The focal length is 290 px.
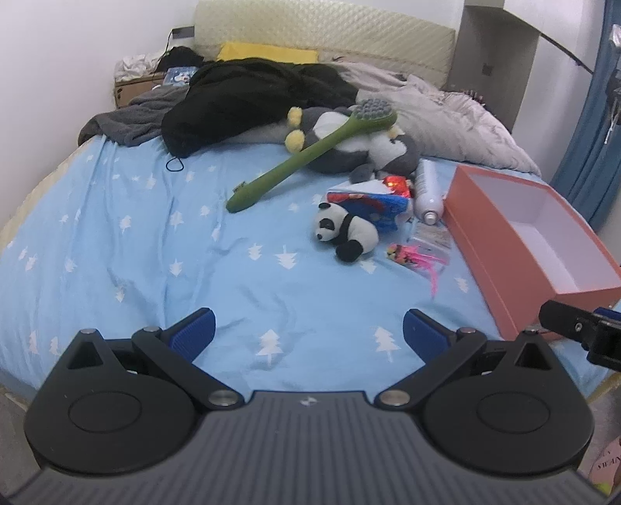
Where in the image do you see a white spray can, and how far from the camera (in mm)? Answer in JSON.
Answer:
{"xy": [427, 190], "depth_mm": 560}

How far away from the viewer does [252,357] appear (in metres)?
0.316

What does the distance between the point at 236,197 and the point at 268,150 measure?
0.831ft

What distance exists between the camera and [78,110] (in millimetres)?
1114

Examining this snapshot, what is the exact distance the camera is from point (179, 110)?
659mm

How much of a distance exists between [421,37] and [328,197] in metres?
1.922

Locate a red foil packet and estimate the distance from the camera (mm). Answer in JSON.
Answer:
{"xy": [396, 183], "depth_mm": 589}

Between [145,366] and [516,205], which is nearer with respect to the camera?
[145,366]

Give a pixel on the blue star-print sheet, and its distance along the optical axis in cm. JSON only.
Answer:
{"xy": [155, 241], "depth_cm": 43.5}

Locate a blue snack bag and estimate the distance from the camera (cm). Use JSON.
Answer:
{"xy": [373, 202], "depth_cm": 47.9}

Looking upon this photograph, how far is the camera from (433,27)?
1.519 m

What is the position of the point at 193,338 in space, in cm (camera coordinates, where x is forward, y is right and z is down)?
(11.0, -4.9, 3.9)

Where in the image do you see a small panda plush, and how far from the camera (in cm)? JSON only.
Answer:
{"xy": [346, 232], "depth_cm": 45.1}

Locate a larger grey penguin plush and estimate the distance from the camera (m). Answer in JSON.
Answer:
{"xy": [361, 150], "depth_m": 0.628}

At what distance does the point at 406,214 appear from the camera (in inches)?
18.77

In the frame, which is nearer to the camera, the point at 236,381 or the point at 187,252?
the point at 236,381

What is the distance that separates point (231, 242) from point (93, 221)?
30.4 centimetres

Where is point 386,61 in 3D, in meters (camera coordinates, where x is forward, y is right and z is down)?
(1.703, 0.528, -1.279)

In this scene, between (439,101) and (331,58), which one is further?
(331,58)

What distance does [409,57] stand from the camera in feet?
5.504

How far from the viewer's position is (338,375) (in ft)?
1.011

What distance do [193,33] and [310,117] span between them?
174.0cm

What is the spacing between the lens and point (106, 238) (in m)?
0.426
